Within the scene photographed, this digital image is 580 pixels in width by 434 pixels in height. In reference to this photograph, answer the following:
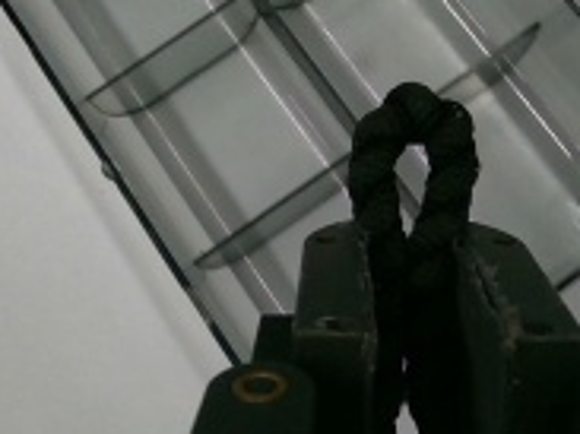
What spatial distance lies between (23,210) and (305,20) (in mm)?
110

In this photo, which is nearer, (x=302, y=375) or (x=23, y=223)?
(x=302, y=375)

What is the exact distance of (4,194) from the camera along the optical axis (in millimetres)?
230

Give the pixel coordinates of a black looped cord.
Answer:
(426, 188)

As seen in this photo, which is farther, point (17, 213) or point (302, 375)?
point (17, 213)

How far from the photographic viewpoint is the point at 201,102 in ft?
0.737

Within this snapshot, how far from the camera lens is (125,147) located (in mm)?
226

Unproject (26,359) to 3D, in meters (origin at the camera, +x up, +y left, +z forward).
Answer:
(-0.044, 0.081, 0.219)

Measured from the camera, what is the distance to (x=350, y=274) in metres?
0.084

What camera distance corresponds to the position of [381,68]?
0.218m

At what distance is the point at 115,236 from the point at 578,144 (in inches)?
5.79

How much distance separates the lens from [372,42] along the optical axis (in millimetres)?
221

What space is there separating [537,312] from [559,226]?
5.55 inches

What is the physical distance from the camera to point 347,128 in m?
0.214

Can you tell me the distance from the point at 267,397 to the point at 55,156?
183 millimetres

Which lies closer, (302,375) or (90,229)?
(302,375)

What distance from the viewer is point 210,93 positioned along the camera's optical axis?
0.737 feet

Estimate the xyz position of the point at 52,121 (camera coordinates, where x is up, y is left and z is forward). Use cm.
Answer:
(3.1, 7.8, 23.3)
